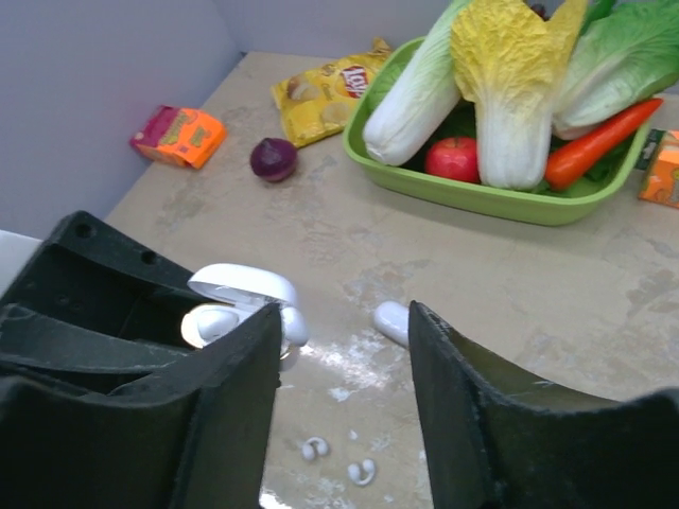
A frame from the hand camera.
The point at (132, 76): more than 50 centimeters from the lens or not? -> Yes
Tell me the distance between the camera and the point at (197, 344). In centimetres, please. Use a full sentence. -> The distance between the camera and the point at (197, 344) comes out to 18.6 centimeters.
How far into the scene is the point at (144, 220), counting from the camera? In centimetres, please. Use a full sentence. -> In this image, the depth of the point at (144, 220) is roughly 71.3 centimeters.
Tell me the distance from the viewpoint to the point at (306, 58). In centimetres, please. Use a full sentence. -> Measured from the camera, the point at (306, 58) is 83.7 centimeters away.
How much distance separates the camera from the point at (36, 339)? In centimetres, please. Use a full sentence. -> Relative to the camera, the point at (36, 339) sits at a depth of 17.5 centimeters.
